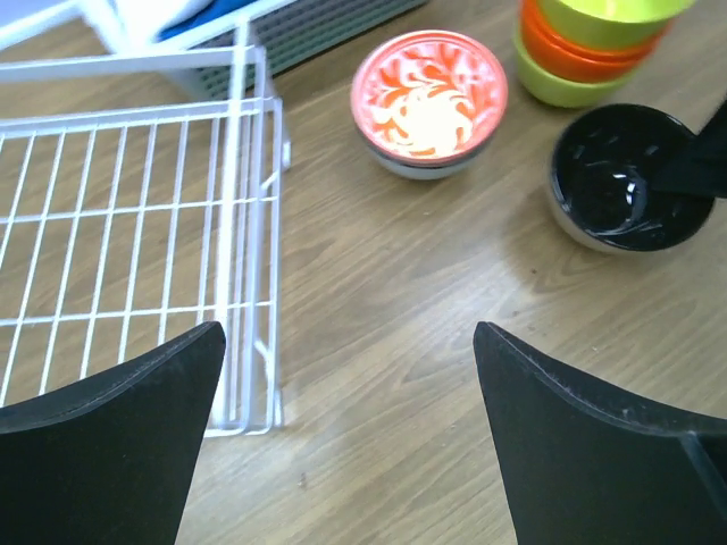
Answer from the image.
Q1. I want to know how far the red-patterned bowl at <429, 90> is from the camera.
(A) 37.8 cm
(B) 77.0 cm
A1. A

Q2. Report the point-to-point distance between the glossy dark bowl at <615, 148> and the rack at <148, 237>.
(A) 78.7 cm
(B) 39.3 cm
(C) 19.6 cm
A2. B

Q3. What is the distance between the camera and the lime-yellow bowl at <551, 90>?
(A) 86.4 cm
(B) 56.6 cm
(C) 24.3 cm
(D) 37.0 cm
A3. D

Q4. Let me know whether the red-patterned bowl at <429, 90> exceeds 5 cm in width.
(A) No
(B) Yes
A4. B

